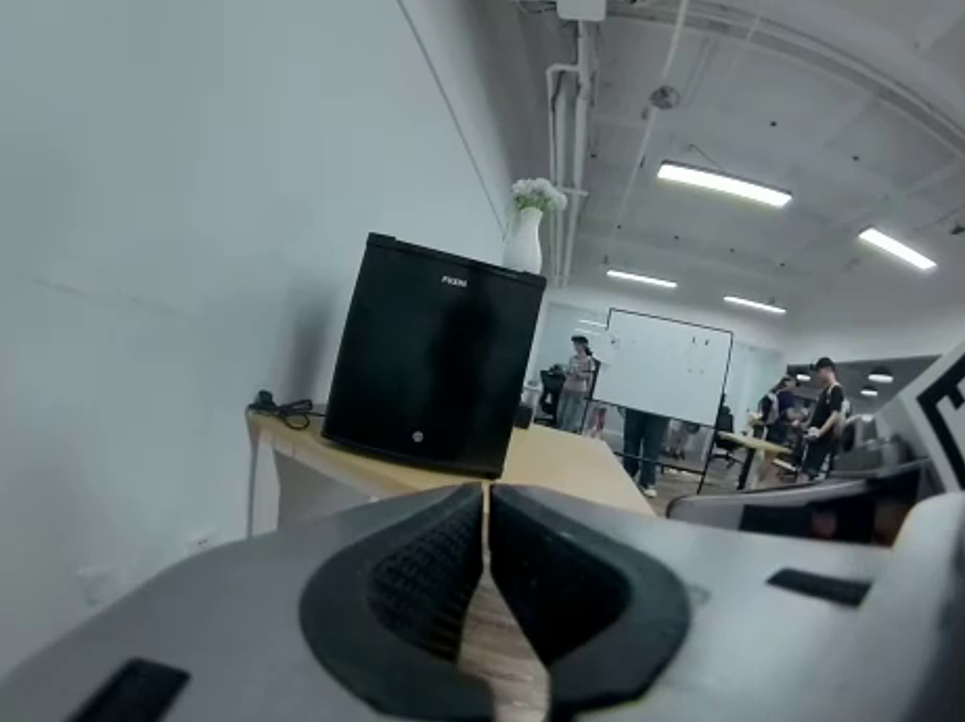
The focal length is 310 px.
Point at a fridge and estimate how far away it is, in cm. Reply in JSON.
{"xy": [434, 384], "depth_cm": 67.3}
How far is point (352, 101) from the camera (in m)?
0.798
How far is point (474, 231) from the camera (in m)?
2.133
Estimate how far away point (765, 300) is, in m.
4.331
